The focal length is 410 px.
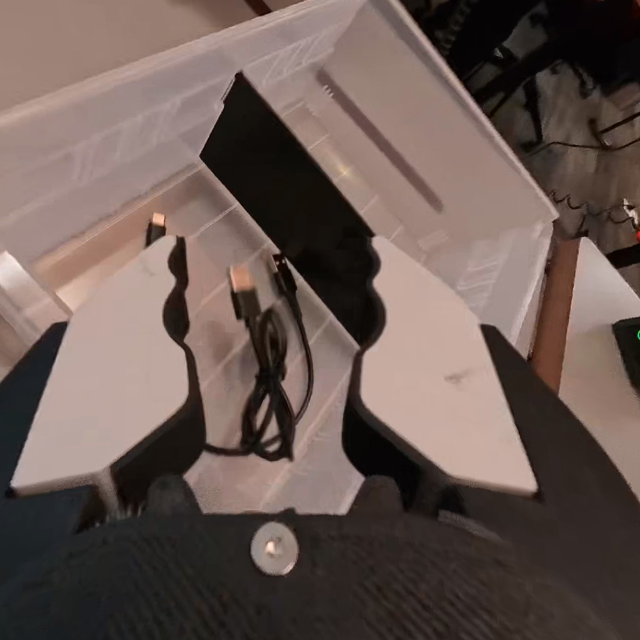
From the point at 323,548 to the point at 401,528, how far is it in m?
0.010

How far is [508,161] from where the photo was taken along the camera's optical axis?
0.974ft

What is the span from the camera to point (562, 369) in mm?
430

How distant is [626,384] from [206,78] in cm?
52.7

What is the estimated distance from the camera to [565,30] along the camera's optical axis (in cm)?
143.0

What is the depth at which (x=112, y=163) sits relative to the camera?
6.95 inches

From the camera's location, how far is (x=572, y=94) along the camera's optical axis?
114.23 inches

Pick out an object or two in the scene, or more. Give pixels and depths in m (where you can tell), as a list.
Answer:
- coiled black usb cable (270,383)
- tray (83,146): 0.148 m
- black block (272,168): 0.228 m

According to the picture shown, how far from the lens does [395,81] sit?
0.298 m

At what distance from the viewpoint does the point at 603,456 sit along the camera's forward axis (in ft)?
0.243

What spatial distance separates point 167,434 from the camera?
69 mm

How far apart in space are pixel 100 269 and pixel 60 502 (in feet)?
0.592

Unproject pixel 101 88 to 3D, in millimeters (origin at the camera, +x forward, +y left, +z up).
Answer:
(128, 79, 83)

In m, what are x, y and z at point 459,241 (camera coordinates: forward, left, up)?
(0.359, -0.116, 0.071)

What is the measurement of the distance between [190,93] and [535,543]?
0.204m
